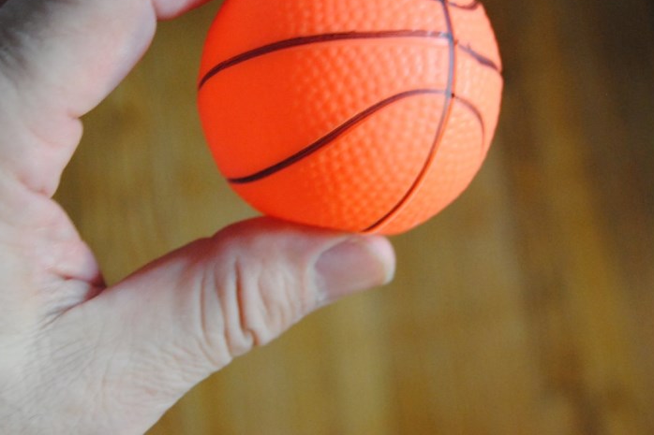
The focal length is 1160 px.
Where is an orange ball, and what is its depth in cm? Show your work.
Location: (350, 85)
Edges: (207, 138), (491, 32)
Span in the image = √((491 − 207)² + (138 − 32)²) = 303 px
True span ≈ 6.2 cm
Distance from the camera = focal length × true span / span in the image = 1160 × 6.2 / 303 = 23.7 cm
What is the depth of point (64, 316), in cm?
23.9
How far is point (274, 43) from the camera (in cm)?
23.6
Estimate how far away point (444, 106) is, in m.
0.238
